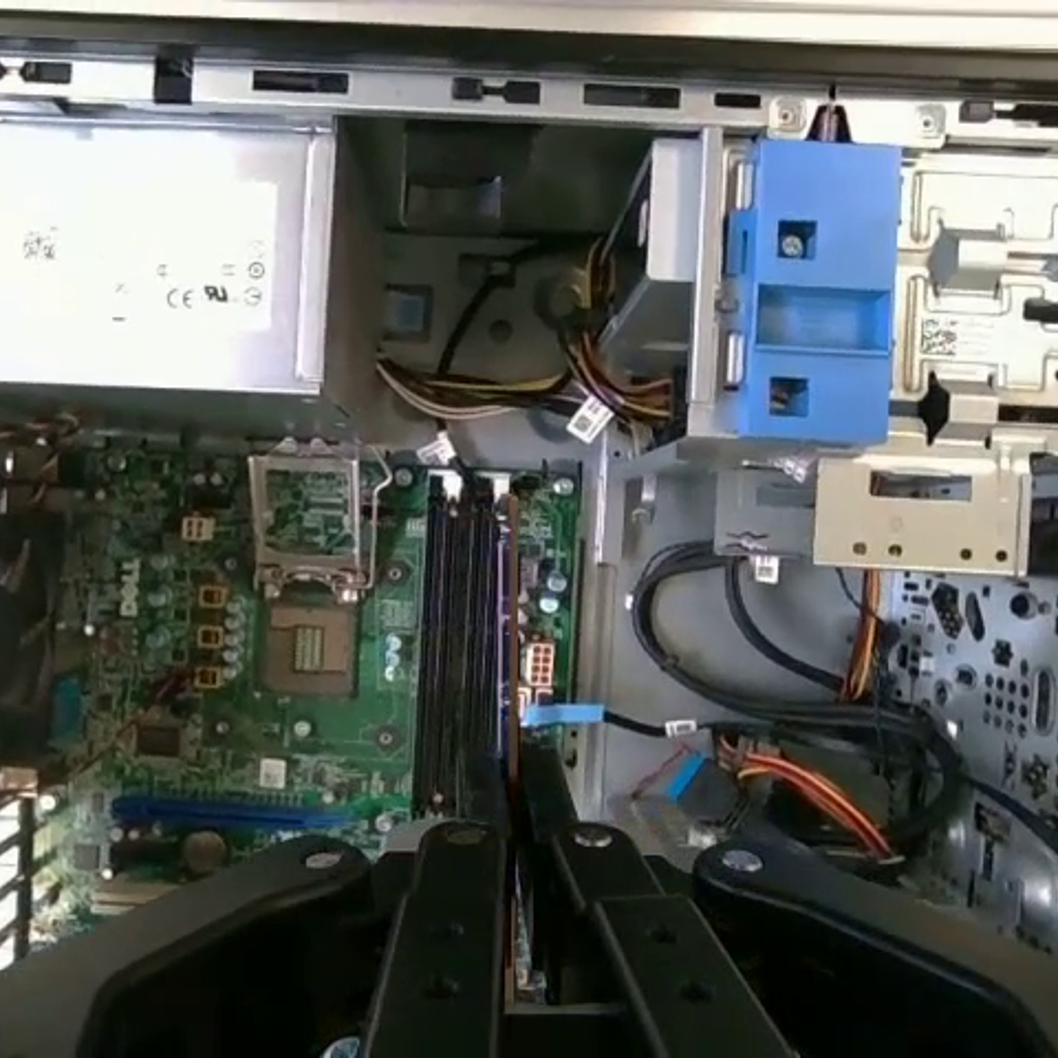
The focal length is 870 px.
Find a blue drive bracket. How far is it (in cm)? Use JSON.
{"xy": [812, 247], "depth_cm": 23.7}
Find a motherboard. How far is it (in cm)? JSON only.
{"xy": [239, 710], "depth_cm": 39.6}
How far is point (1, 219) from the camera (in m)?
0.253
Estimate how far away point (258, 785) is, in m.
0.396
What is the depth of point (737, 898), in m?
0.101
